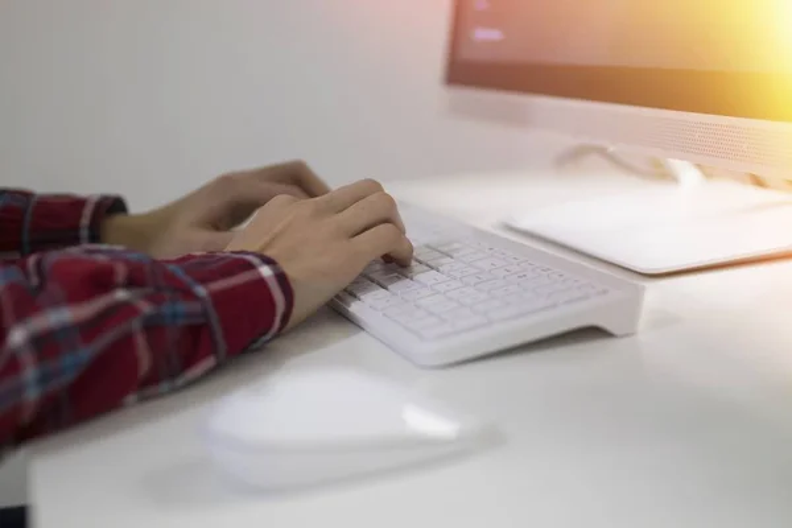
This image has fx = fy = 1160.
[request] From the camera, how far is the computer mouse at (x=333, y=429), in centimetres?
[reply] 47.3 cm.
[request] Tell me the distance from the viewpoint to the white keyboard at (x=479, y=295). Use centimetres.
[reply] 61.5 cm.
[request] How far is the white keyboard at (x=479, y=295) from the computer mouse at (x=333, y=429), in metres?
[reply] 0.167 m.
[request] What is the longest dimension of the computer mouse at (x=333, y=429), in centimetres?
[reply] 11.8 cm.
